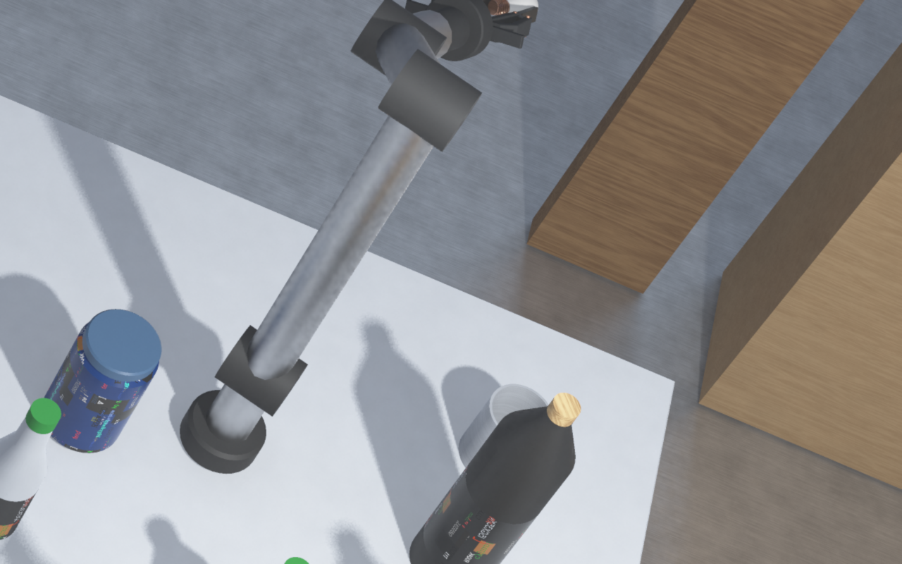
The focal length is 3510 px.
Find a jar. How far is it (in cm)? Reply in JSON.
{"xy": [103, 379], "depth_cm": 349.7}
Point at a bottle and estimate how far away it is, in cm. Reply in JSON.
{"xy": [502, 487], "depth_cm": 352.2}
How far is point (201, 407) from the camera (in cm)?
364.7
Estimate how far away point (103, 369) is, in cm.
348.8
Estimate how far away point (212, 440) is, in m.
3.628
